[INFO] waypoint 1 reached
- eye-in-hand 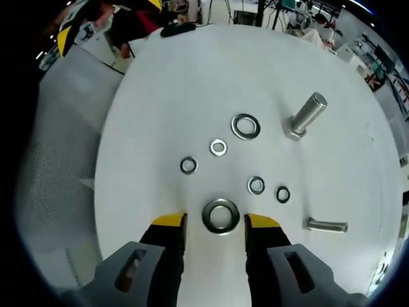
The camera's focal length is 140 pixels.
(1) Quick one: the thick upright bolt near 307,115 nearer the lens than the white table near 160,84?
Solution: yes
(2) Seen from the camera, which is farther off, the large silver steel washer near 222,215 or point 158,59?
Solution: point 158,59
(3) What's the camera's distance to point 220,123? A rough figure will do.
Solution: 6 inches
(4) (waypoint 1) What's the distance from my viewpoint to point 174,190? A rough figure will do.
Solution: 5 inches
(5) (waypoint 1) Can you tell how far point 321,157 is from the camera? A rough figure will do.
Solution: 5 inches
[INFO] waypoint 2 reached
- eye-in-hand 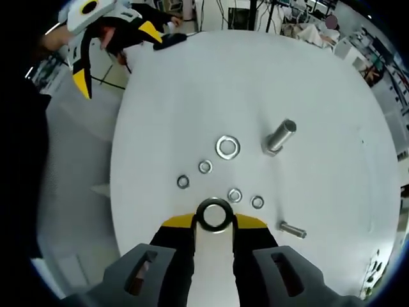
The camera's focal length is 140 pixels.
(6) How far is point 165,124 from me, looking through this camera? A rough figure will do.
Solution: 8 inches
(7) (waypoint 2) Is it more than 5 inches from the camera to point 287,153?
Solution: yes
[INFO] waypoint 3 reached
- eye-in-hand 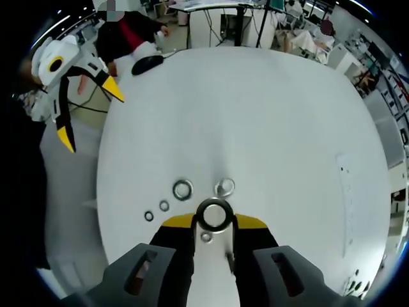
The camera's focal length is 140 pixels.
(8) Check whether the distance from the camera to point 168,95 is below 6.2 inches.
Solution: no
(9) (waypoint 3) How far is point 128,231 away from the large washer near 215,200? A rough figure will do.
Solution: 8 inches
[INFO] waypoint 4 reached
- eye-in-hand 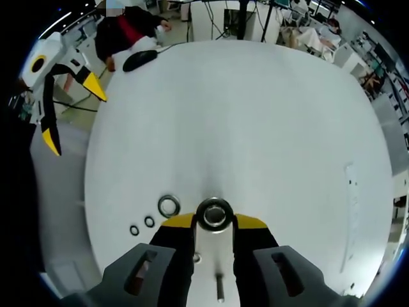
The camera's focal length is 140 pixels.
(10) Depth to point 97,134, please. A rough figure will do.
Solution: 9 inches
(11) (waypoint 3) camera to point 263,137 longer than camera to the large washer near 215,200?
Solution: yes
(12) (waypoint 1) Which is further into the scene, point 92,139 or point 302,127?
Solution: point 92,139
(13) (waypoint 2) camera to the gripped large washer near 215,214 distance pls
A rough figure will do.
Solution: 7 inches
